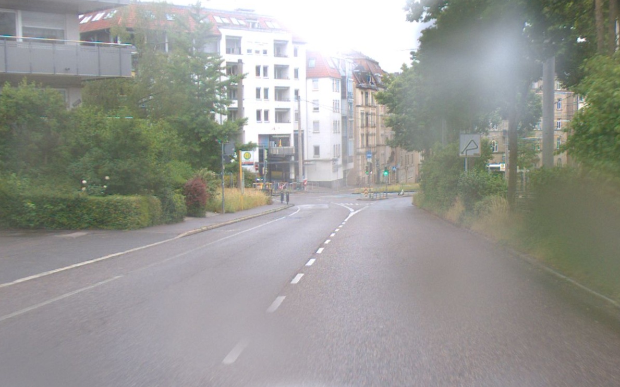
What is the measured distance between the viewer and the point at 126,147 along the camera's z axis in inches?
1190

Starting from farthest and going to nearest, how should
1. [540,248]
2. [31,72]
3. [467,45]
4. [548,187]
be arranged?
[31,72] → [467,45] → [548,187] → [540,248]

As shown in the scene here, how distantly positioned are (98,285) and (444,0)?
558 inches

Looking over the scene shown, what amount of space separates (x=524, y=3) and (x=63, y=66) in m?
22.6

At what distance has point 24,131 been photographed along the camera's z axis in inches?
1205

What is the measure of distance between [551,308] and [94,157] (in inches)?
886

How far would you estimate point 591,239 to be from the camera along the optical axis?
13.0 metres

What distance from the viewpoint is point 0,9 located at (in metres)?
33.2

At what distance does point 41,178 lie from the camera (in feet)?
97.2

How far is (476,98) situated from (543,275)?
60.8 feet

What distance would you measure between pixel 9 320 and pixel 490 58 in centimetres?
1499

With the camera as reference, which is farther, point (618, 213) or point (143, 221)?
point (143, 221)

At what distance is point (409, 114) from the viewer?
172ft

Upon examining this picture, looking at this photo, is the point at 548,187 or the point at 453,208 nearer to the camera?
the point at 548,187

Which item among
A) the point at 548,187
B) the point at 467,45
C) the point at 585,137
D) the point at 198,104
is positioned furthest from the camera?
the point at 198,104

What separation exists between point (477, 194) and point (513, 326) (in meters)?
20.8

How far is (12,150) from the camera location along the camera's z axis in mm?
29971

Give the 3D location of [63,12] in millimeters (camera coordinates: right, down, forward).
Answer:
(-9858, -6944, 34895)

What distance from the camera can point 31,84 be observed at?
3422cm

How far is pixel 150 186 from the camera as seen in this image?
3092 centimetres

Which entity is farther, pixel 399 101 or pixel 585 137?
pixel 399 101

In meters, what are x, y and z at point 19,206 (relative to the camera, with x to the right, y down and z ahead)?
(-9.43, 0.38, 28.55)

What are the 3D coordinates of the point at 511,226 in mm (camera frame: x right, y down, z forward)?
(5521, 874, 22691)
